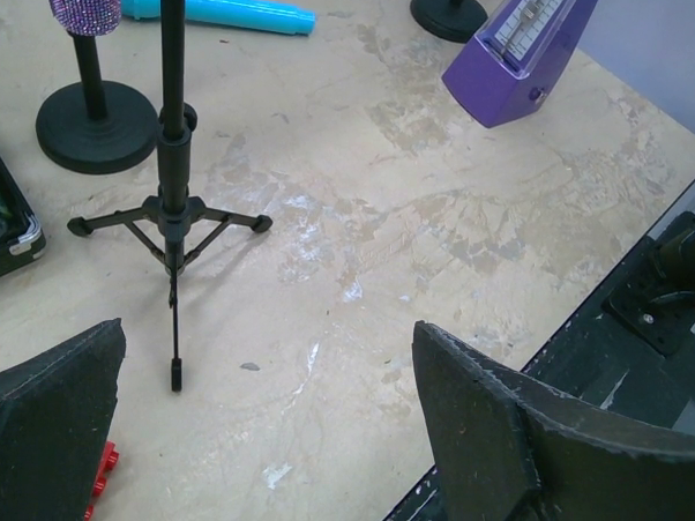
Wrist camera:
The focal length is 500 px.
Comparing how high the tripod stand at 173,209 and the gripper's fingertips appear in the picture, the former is higher.
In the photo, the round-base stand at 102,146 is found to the left of the gripper.
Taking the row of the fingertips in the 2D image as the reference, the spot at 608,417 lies below it.
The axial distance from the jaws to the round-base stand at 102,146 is 28.3 cm.
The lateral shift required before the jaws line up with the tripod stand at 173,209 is 6.9 cm left.
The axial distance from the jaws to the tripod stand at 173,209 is 15.0 cm.
